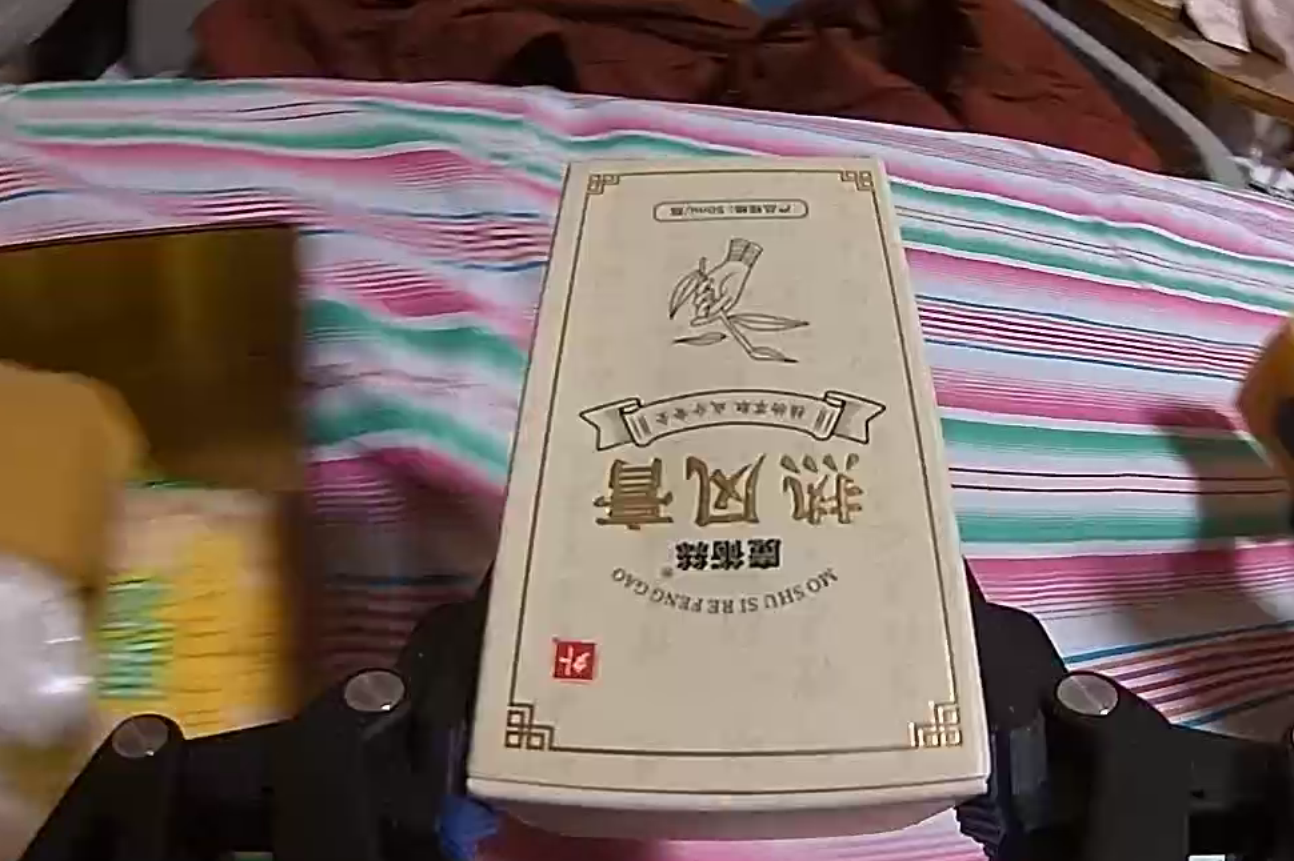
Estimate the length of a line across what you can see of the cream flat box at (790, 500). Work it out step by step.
True size ≈ 5.0 cm
Endpoints: (506, 500), (950, 500)
Size in the image = 950 − 506 = 444 px
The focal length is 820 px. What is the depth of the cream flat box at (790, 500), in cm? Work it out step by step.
Distance from the camera = focal length × true size / size in the image = 820 × 5.0 / 444 = 9.2 cm
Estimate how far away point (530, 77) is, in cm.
72.2
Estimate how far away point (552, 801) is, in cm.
6.6
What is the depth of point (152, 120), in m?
0.33
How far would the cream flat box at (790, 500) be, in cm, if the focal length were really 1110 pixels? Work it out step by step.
Distance from the camera = focal length × true size / size in the image = 1110 × 5.0 / 444 = 12.5 cm
